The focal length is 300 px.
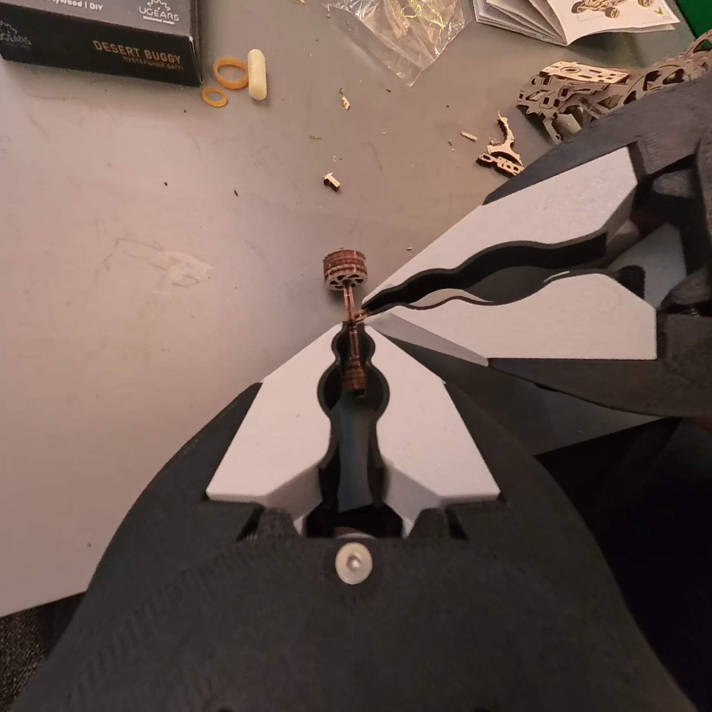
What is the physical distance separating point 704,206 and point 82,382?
211mm

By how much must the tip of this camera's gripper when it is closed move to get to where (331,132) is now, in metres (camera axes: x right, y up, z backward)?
(-0.015, 0.123, -0.033)

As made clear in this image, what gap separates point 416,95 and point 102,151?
0.641 ft

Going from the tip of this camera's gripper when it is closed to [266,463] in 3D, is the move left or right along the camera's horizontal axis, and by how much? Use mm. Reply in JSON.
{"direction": "left", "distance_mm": 21}

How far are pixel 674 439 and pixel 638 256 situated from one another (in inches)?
6.64

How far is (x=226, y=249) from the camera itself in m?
0.152

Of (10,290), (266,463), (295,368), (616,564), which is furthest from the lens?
(616,564)

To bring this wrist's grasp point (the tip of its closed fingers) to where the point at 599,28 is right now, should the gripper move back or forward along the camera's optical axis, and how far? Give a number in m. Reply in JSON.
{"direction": "forward", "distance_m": 0.102}

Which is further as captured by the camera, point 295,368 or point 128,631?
point 295,368

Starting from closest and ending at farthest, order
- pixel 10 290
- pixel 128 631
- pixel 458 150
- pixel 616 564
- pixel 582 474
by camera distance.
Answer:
1. pixel 128 631
2. pixel 10 290
3. pixel 616 564
4. pixel 582 474
5. pixel 458 150

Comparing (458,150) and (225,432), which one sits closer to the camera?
(225,432)

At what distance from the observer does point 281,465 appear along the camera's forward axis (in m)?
0.069

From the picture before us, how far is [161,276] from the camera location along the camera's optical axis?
0.466 ft

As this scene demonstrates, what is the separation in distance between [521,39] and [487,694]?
1.295 ft

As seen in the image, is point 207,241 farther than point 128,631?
Yes

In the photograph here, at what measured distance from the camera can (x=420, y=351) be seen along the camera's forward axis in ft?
0.539

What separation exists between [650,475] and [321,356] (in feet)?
0.700

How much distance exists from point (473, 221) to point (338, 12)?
216 mm

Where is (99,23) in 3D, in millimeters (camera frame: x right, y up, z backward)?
(-121, 156, -141)

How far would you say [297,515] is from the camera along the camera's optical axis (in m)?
0.071

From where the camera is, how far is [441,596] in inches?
1.78

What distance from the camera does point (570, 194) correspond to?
0.304 ft

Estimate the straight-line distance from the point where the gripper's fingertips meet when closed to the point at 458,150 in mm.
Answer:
154

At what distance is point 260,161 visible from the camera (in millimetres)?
169

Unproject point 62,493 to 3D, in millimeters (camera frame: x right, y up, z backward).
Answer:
(-113, -53, -115)

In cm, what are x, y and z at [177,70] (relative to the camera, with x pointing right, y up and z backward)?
(-9.6, 15.4, -16.1)

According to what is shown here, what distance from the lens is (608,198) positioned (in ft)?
0.284
